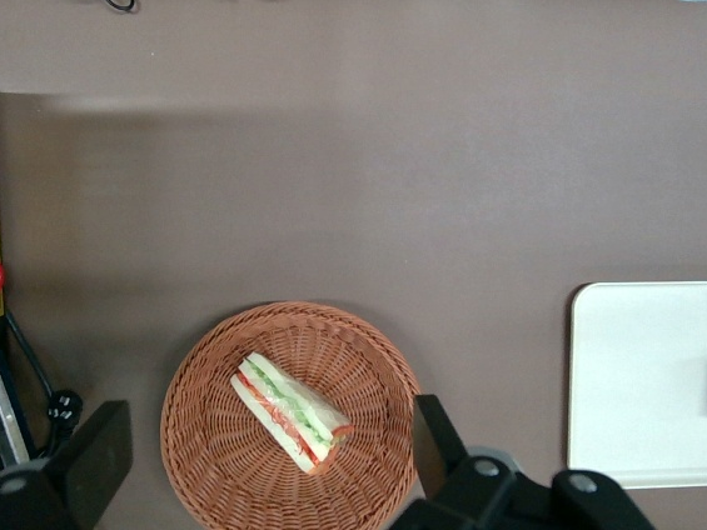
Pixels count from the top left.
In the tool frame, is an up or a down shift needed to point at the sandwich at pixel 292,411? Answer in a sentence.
In the gripper's own frame, pointing straight at the sandwich at pixel 292,411 requires the gripper to move down.
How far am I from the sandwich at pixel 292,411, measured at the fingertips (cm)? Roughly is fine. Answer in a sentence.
The sandwich at pixel 292,411 lies roughly 35cm from the fingertips.
